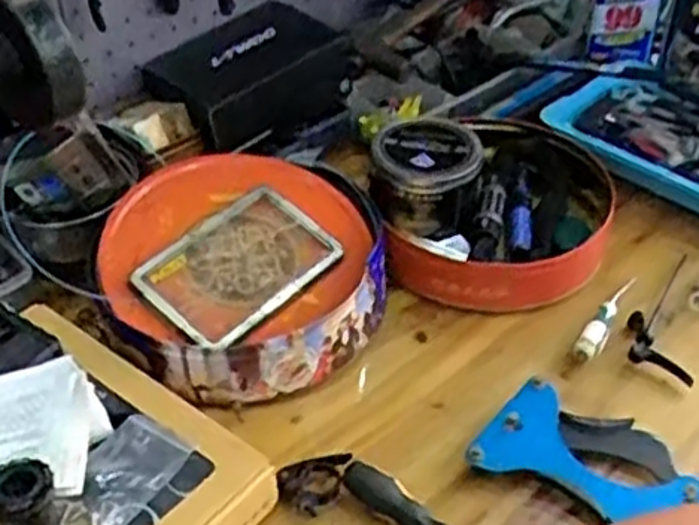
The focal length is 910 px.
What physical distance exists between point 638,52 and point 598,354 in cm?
50.0

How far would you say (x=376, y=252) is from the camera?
95.1 centimetres

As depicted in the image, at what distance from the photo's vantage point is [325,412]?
0.874 metres

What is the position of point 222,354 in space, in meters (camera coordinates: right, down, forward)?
(-0.115, 0.083, 0.832)

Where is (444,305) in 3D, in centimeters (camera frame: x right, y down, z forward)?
(10.1, 4.5, 96.1)

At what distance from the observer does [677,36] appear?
1133 millimetres

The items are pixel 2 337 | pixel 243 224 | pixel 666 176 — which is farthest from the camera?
pixel 666 176

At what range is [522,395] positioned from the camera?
33.19 inches

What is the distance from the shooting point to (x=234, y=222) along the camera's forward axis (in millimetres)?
951

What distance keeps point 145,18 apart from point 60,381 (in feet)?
1.627

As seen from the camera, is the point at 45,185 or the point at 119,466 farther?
the point at 45,185

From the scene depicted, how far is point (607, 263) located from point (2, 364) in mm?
643

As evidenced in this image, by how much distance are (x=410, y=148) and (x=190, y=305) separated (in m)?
0.307

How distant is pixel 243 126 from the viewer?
3.683 feet

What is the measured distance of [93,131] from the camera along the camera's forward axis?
0.967 metres

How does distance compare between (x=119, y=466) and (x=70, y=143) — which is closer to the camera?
(x=119, y=466)

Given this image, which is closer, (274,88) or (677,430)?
(677,430)

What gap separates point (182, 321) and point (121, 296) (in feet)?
0.209

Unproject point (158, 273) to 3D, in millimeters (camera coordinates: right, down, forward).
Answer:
(-186, 11, 891)

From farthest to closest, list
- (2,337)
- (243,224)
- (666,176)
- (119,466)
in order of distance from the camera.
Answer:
(666,176)
(243,224)
(2,337)
(119,466)

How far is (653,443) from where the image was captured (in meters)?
0.821

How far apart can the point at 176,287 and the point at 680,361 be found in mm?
501

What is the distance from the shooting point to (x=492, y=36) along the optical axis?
1247mm
